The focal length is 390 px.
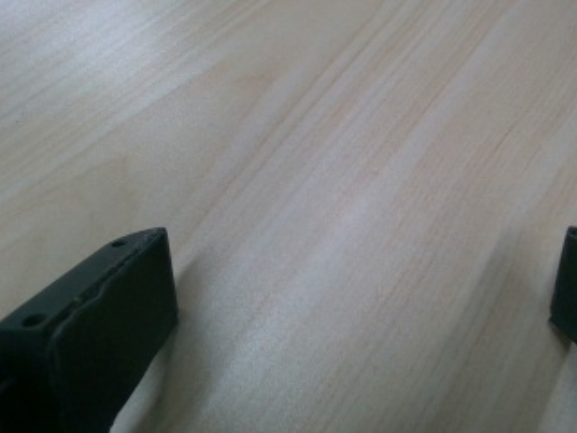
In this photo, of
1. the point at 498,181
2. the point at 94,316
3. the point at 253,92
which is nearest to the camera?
the point at 94,316

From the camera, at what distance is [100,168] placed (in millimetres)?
122

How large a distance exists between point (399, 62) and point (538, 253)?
78mm

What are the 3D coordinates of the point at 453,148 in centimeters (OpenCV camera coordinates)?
(5.1, -2.1, 11.6)

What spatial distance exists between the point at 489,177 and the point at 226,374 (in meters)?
0.09

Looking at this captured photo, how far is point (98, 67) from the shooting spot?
0.14 metres

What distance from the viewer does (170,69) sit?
0.14 meters

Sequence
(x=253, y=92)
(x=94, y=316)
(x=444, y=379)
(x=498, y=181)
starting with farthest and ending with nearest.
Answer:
(x=253, y=92), (x=498, y=181), (x=444, y=379), (x=94, y=316)

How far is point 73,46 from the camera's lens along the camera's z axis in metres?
0.15

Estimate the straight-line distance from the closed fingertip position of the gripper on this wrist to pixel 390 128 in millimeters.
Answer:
38

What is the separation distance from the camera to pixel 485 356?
3.51 inches

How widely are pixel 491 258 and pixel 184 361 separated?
8.2cm

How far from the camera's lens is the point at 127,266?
2.96 inches

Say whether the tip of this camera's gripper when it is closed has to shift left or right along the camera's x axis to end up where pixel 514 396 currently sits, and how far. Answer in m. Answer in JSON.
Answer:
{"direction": "right", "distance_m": 0.032}

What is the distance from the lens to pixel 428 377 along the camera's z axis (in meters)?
0.09

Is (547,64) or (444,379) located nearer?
(444,379)

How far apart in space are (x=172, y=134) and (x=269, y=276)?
0.187 ft

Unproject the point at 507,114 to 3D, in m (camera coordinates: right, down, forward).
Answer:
(0.071, -0.033, 0.120)

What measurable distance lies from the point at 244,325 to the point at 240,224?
0.091 feet

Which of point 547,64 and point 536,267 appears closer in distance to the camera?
point 536,267

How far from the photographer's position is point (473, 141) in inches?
4.60

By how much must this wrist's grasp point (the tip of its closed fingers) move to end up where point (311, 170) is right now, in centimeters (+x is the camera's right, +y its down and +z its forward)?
(-1.3, -2.1, 0.4)

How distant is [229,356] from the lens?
95 mm

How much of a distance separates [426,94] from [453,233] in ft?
0.17

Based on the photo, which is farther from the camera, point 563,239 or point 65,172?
point 65,172

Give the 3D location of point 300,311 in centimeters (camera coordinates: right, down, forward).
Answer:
(0.3, 2.4, 9.8)

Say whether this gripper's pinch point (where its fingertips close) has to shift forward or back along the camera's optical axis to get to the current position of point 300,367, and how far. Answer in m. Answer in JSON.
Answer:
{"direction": "back", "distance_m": 0.020}
